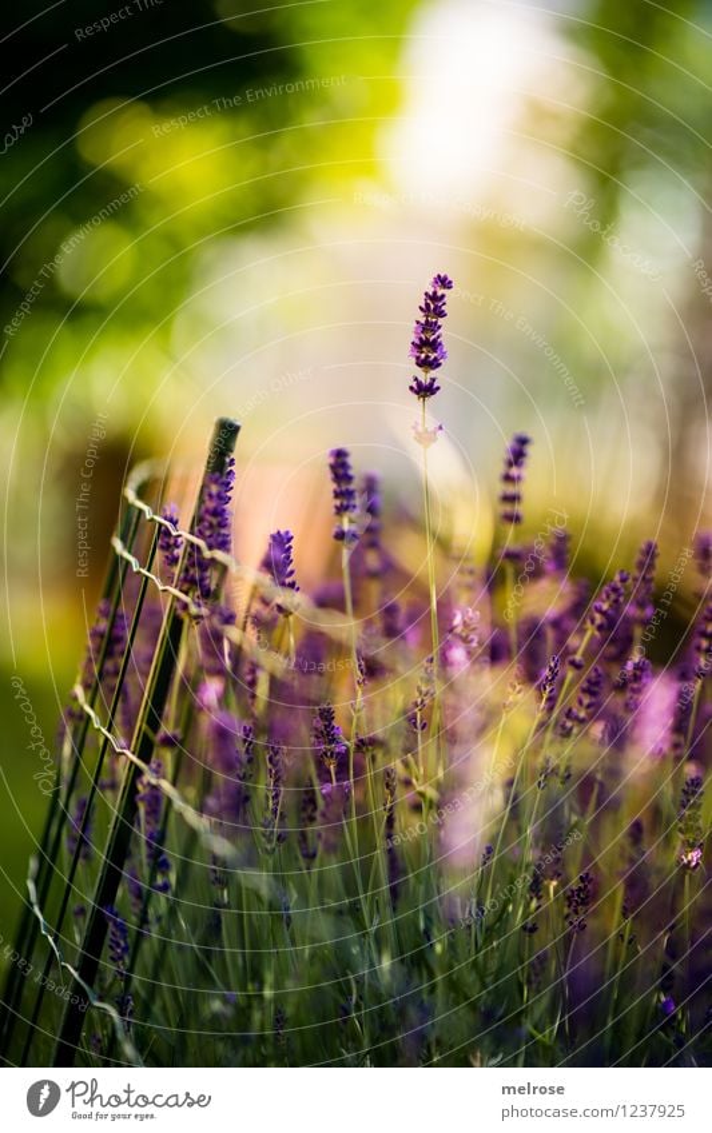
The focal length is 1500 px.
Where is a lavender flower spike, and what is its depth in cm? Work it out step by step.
Pixel: (429, 338)
Edges: (422, 401), (438, 275)
Apparent size = √((438 − 422)² + (401 − 275)²) = 127 px
Actual size ≈ 5.0 cm
Distance from the camera = focal length × actual size ÷ apparent size = 1500 × 5.0 ÷ 127 = 59.1 cm
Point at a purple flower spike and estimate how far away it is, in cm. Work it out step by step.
Pixel: (211, 530)
Edges: (198, 597), (231, 457)
Apparent size = √((231 − 198)² + (597 − 457)²) = 144 px
Actual size ≈ 5.3 cm
Distance from the camera = focal length × actual size ÷ apparent size = 1500 × 5.3 ÷ 144 = 55.2 cm
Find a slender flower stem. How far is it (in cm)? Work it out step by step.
Pixel: (432, 598)
Edges: (421, 398), (440, 777)
Apparent size = √((440 − 421)² + (777 − 398)²) = 379 px
Actual size ≈ 15.3 cm
Distance from the camera = focal length × actual size ÷ apparent size = 1500 × 15.3 ÷ 379 = 60.6 cm
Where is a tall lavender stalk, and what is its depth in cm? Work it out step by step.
Pixel: (425, 438)
Edges: (433, 278), (441, 770)
Apparent size = √((441 − 433)² + (770 − 278)²) = 492 px
Actual size ≈ 19.3 cm
Distance from the camera = focal length × actual size ÷ apparent size = 1500 × 19.3 ÷ 492 = 58.8 cm
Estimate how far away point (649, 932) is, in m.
0.64
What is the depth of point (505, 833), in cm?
62.2
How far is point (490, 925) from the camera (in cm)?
58.6
